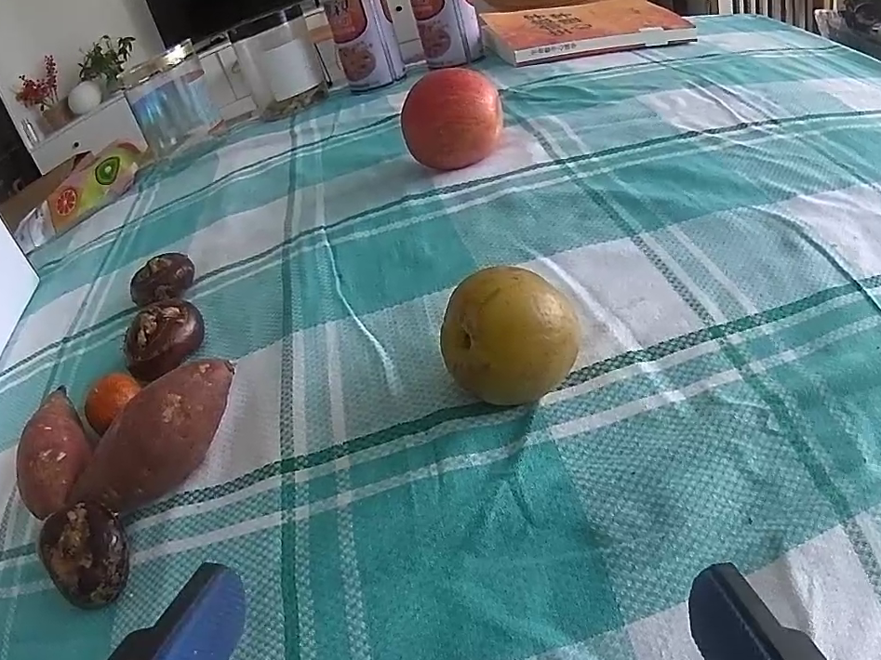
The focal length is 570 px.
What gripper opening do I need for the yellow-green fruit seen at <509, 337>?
48 mm

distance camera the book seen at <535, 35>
483 mm

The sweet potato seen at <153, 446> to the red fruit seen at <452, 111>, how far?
248 mm

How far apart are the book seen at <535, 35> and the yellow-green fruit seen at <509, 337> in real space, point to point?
464 mm

